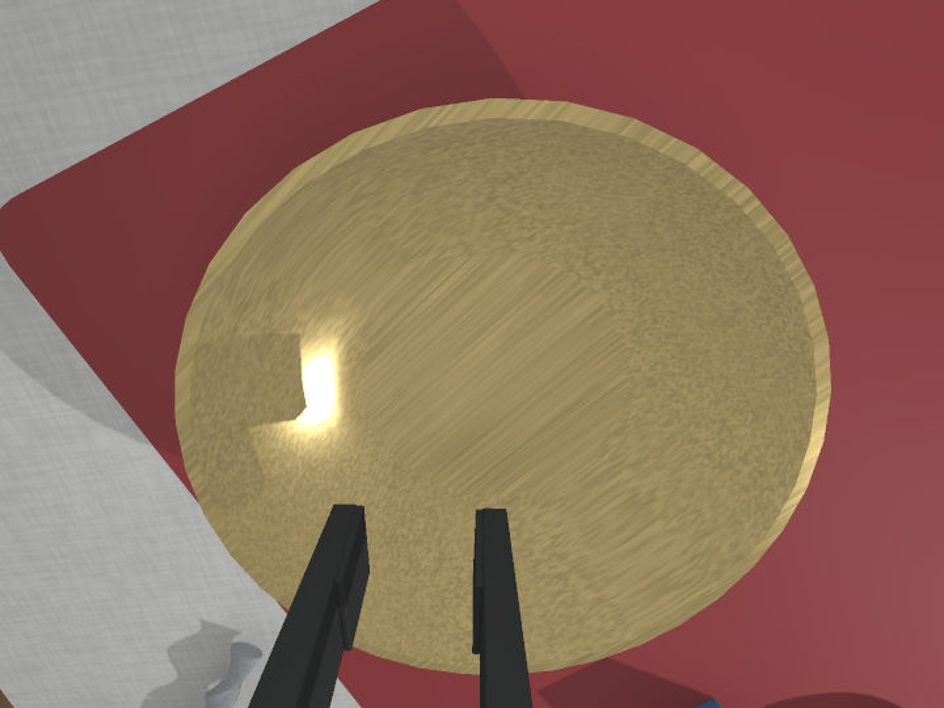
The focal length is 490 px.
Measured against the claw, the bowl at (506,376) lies right.
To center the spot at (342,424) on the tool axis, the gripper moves 2.6 cm left and 0.9 cm up.
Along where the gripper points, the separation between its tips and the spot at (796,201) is 5.0 cm.
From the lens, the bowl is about 14.1 cm away.
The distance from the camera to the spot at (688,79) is 11.7 cm.
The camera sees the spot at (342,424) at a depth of 14.1 cm.
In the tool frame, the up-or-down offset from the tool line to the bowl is 2.1 cm up.
